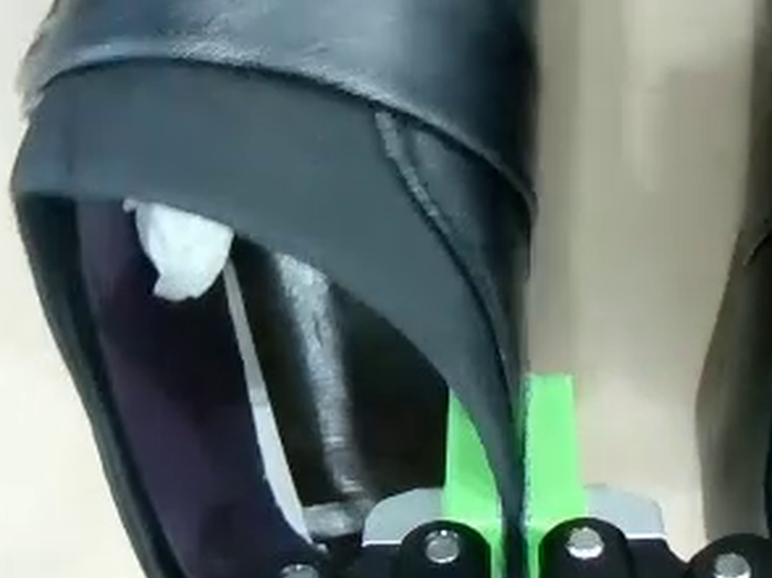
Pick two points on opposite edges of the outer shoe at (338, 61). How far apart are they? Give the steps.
Actual size ≈ 6.5 cm
Edge pixels: (36, 48), (534, 70)
Apparent size = √((534 - 36)² + (70 - 48)²) = 498 px
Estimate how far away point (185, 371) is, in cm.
14.1
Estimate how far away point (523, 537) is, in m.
0.12
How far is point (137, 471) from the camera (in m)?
0.13
